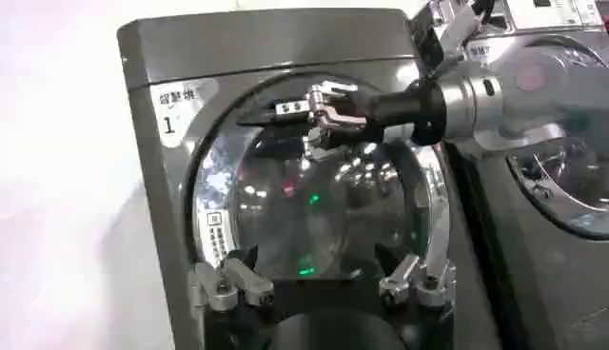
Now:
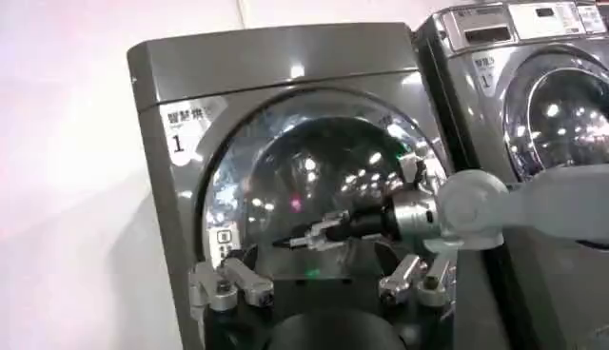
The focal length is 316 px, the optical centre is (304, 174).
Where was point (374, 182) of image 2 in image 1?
[368, 172]
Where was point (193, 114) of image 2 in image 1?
[185, 96]
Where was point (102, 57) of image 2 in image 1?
[94, 41]
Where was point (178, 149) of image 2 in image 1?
[168, 131]
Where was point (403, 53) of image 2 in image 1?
[400, 40]
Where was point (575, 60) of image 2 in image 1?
[571, 52]
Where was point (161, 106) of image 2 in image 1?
[152, 87]
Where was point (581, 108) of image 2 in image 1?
hidden
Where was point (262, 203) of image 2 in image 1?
[254, 189]
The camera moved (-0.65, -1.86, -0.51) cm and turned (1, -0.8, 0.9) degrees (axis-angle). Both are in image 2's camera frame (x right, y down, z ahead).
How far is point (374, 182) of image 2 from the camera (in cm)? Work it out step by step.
Match in image 1: (368, 172)
Lens distortion: small
With the camera's turn undone = (368, 172) rotated by (-1, 0.8, -0.9) degrees = (373, 176)
Parallax in y = 176 − 182 = -6 px, too small to triangulate
Depth by eye ≈ 67.6 cm
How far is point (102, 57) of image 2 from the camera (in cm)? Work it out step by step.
Match in image 1: (94, 41)
Lens distortion: small
With the camera's turn undone = (94, 41) rotated by (-1, 0.8, -0.9) degrees = (100, 52)
Parallax in y = 52 − 57 = -5 px, too small to triangulate
Depth by eye ≈ 125.8 cm
